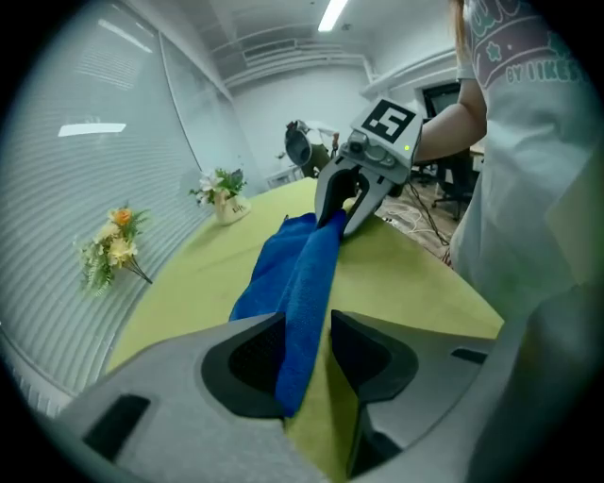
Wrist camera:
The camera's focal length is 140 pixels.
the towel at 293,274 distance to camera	13.8 centimetres
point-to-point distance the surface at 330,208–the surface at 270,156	294.7 centimetres
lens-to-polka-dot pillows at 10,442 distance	Not found
